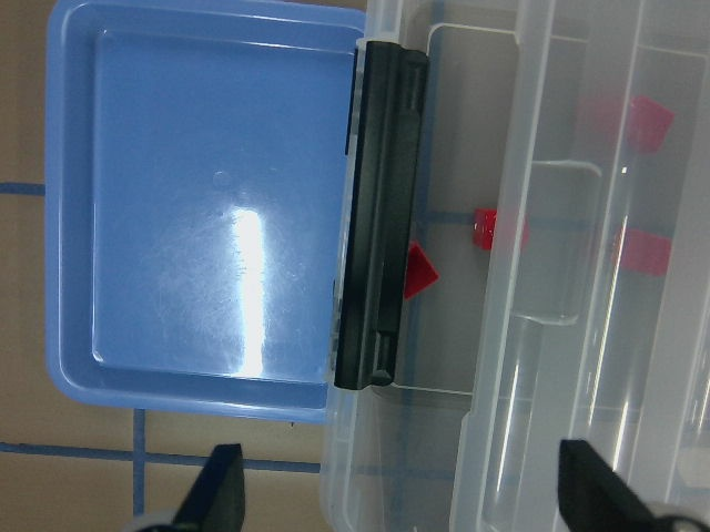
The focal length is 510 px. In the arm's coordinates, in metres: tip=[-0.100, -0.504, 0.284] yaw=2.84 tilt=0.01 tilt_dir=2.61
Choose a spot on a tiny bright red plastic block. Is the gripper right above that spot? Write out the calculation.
Tiny bright red plastic block: at (423, 276)
Where the gripper would land: (380, 351)
Gap right in the image ≈ 0.037 m
Gap up in the image ≈ 0.024 m
Image right, in the arm's axes = (cos(yaw), sin(yaw)) = (cos(2.84), sin(2.84)) = (-0.955, 0.297)
Image up, in the arm's axes = (-sin(yaw), cos(yaw)) = (-0.297, -0.955)
Move = gap right * image right + gap up * image up = 0.037 * (-0.955, 0.297) + 0.024 * (-0.297, -0.955) = (-0.042, -0.012) m
Goal = tip + move = (-0.100, -0.504) + (-0.042, -0.012) = (-0.142, -0.516) m
Distance to move = sqrt((-0.042)^2 + (-0.012)^2) = 0.044 m
Lined up (within 0.02 m)? 0.044 >= 0.02, so no
